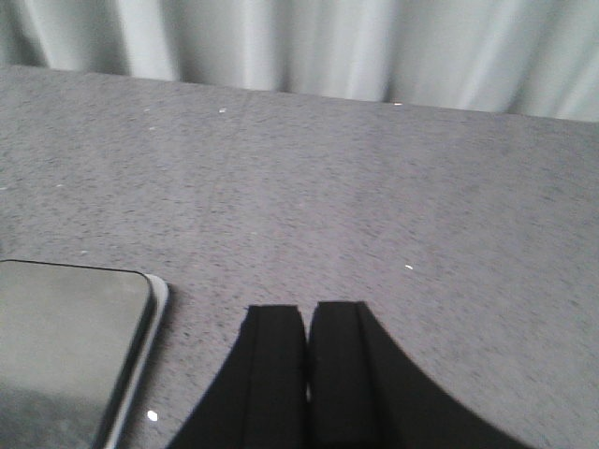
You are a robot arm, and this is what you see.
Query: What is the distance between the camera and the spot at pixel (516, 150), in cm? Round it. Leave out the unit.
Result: 53
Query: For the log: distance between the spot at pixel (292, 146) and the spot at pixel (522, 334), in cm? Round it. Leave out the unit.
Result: 30
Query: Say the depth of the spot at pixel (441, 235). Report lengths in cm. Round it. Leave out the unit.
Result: 44
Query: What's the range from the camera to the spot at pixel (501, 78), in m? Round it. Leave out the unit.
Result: 0.54
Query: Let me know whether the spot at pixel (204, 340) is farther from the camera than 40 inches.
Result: no
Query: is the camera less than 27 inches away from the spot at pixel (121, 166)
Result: yes
